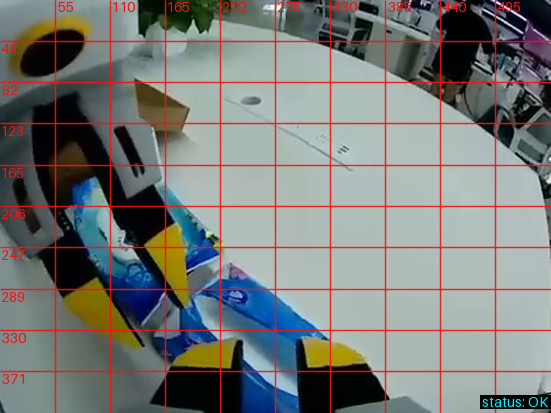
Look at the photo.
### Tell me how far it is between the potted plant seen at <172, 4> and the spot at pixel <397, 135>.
0.664 metres

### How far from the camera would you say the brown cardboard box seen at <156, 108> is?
0.324 metres

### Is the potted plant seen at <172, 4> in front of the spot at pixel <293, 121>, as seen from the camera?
No

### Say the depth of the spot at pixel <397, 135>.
0.488 metres

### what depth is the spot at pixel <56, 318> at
0.195 metres

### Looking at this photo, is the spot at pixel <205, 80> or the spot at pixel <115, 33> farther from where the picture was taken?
The spot at pixel <205, 80>

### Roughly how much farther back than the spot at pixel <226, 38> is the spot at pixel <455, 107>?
1.247 metres

